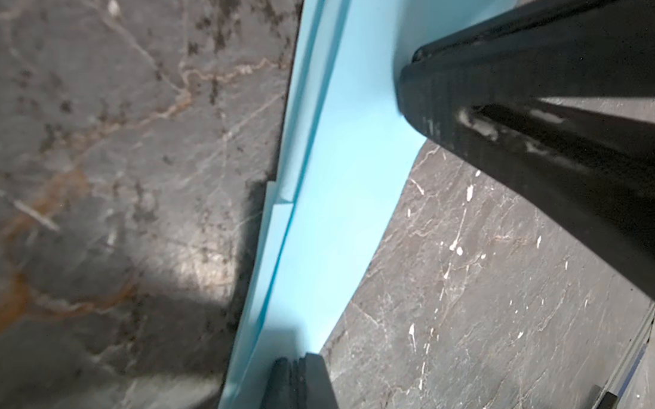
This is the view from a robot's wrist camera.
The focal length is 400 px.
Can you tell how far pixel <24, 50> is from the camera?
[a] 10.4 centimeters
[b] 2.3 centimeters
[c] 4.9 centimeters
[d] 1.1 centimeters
c

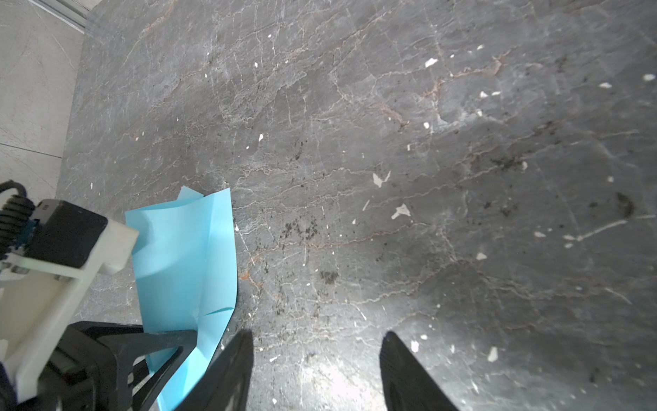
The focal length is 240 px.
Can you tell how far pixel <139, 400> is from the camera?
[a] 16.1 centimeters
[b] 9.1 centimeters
a

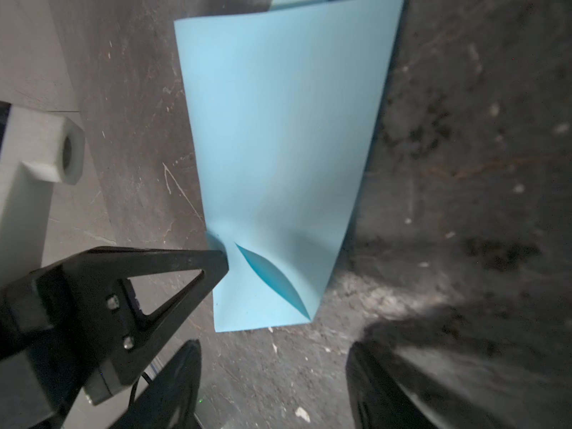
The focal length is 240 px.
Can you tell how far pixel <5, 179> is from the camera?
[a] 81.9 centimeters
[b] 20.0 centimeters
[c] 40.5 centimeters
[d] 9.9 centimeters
d

